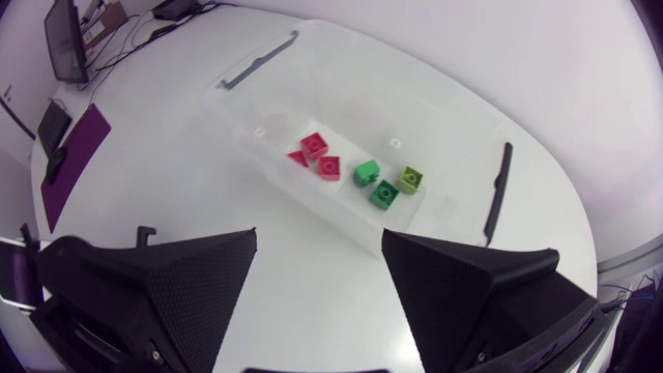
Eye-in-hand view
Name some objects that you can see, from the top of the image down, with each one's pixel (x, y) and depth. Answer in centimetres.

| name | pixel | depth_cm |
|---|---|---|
| clear plastic storage box | [379, 108] | 29.9 |
| red toy block | [313, 145] | 35.7 |
| red toy block | [327, 167] | 34.5 |
| green toy block | [366, 173] | 32.2 |
| green toy block | [409, 180] | 33.0 |
| green toy block | [383, 196] | 32.0 |

